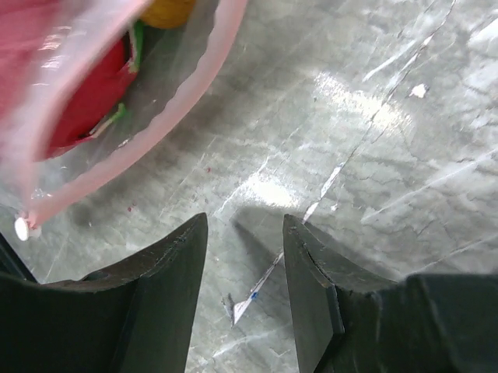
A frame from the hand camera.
How far is the pale pink zip strip at x=161, y=120 from where the picture was taken? Use a full sentence.
From the lens, the pale pink zip strip at x=161, y=120 is about 18.3 centimeters away.
How far ahead, along the approach direction, is the orange ball from the gripper fingers? Use a full sentence.
The forward offset of the orange ball from the gripper's fingertips along the tool axis is 8.9 centimeters.
The orange ball, relative to the gripper: left side or right side? Use a full sentence.
With the gripper as reference, the orange ball sits to the left.
Which way, and how far, should the hand shift sideways to be centered on the pale pink zip strip at x=161, y=120? Use a full sentence.
Laterally, the pale pink zip strip at x=161, y=120 lies away from the gripper tips by 5.1 centimeters to the left.
